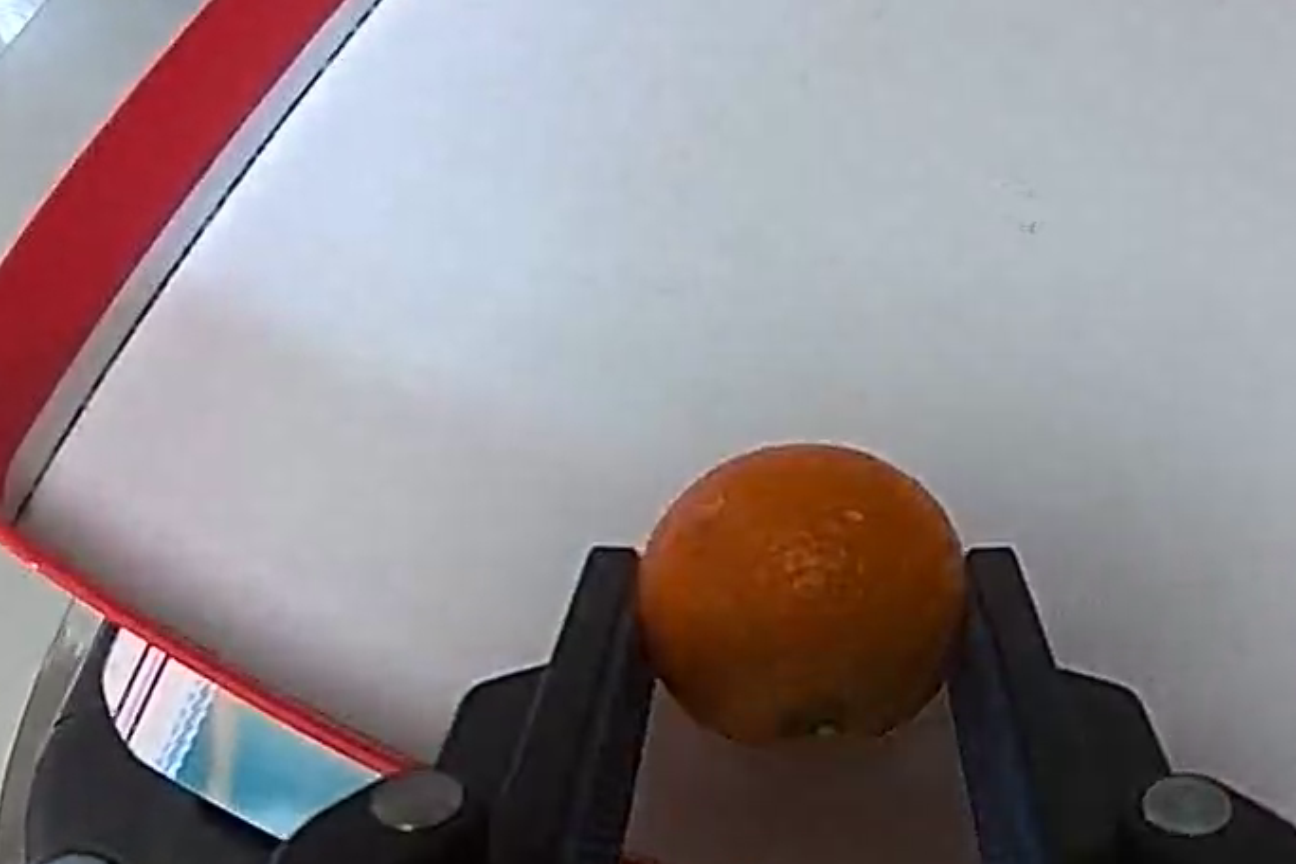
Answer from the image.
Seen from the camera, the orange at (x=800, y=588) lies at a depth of 4.0 inches.
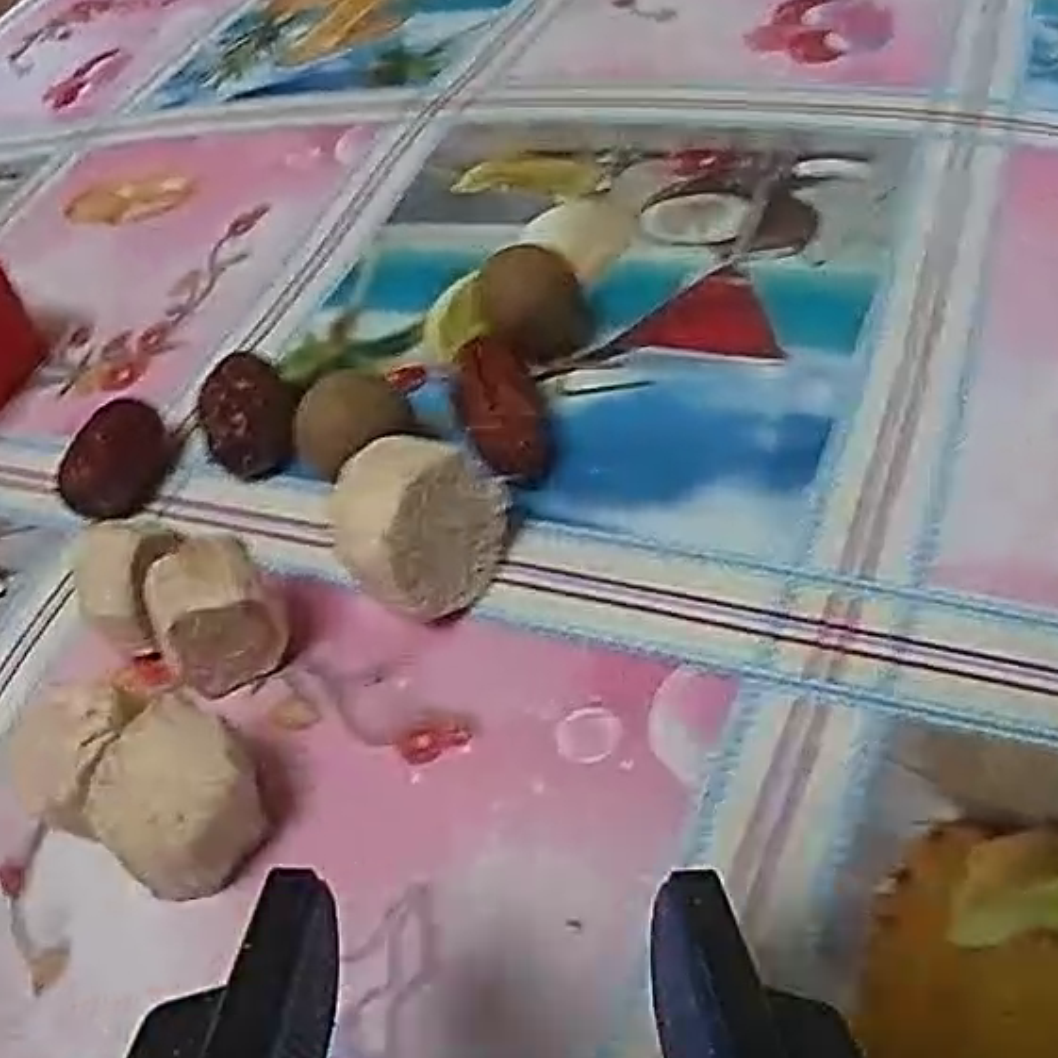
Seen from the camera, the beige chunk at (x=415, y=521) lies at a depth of 7.1 inches.
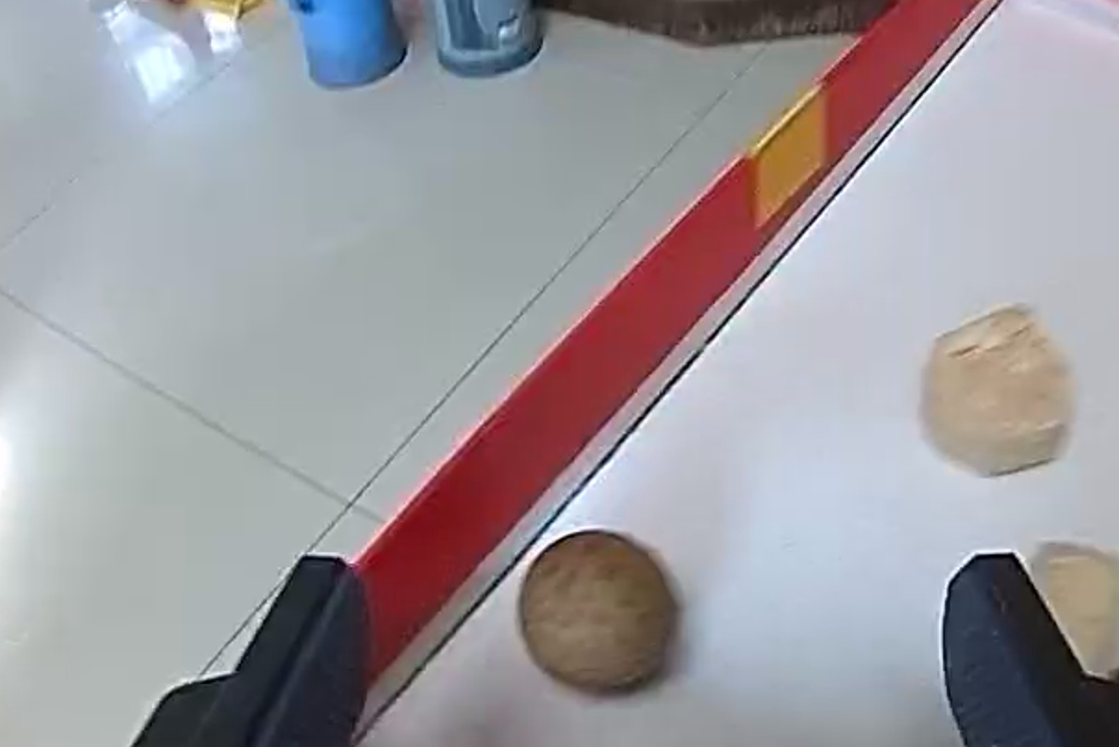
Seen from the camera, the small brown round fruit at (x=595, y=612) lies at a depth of 6.0 inches.
